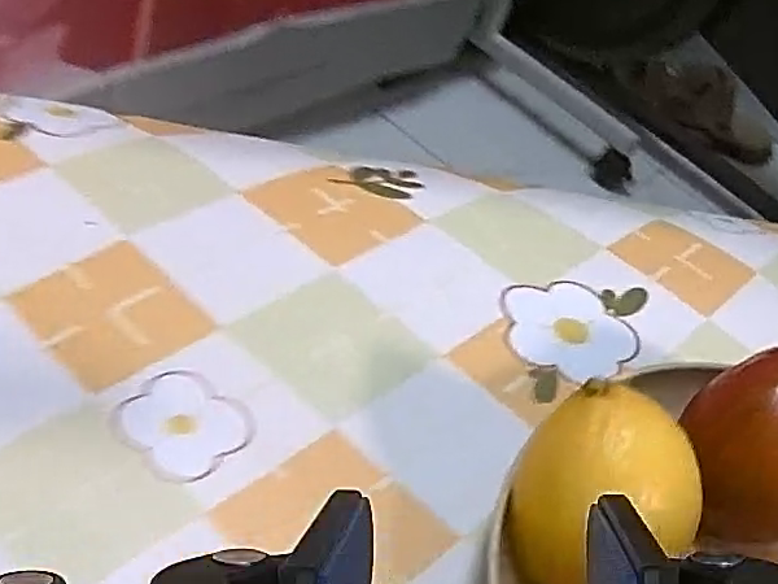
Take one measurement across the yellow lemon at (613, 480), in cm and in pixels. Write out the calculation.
Physical size ≈ 5.8 cm
Edge pixels: (507, 534), (690, 442)
Apparent size = sqrt((690 - 507)^2 + (534 - 442)^2) = 205 px
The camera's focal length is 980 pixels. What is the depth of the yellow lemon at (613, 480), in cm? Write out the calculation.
Depth = focal length * physical size / apparent size = 980 * 5.8 / 205 = 27.7 cm
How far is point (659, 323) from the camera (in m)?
0.398
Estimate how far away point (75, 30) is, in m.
0.804
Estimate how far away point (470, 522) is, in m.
0.301
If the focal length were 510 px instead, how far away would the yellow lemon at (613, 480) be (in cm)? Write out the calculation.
Depth = focal length * physical size / apparent size = 510 * 5.8 / 205 = 14.4 cm
